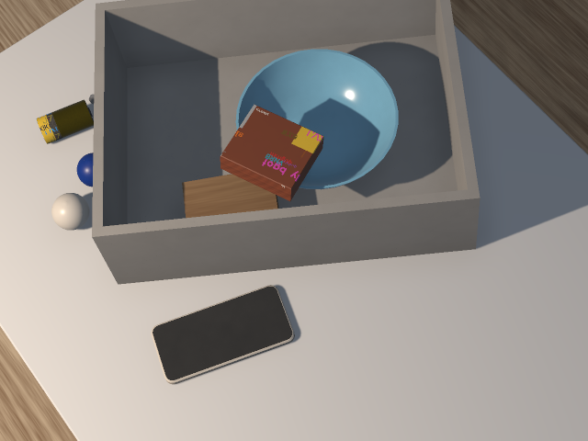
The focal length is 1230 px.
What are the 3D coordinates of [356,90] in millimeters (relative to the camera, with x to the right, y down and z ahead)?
(71, -149, 1412)

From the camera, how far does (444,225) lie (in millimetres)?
1296

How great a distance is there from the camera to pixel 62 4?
240.5 centimetres

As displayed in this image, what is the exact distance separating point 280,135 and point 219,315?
8.14 inches

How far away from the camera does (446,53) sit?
4.439 ft

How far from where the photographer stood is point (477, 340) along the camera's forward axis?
1304 mm

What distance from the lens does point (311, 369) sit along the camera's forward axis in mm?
1307

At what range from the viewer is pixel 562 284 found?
4.342ft

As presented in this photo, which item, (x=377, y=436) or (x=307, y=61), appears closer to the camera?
(x=377, y=436)

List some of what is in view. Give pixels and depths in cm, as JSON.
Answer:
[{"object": "battery", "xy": [65, 121], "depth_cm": 144.5}, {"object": "box", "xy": [272, 152], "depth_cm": 131.4}]

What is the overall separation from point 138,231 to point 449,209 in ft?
1.055

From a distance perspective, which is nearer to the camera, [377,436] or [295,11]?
[377,436]

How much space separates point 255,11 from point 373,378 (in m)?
0.446

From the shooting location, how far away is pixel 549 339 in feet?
4.254

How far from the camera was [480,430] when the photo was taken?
1.259 meters

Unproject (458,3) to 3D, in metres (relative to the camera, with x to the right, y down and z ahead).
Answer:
(0.254, -0.335, 1.893)

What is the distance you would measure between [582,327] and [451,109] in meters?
0.275

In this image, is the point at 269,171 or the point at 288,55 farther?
the point at 288,55
